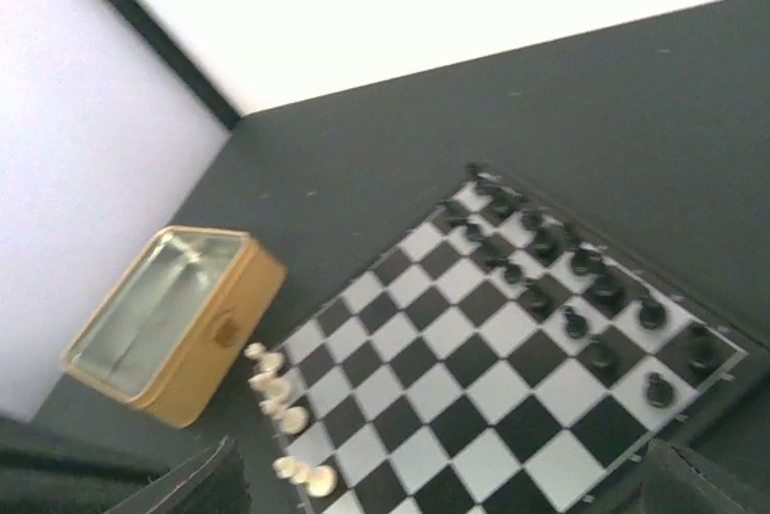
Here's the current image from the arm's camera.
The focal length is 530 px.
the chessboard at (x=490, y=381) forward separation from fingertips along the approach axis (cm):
20
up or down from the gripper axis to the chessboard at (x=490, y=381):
down
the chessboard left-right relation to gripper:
right
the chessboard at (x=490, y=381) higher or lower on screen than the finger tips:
higher
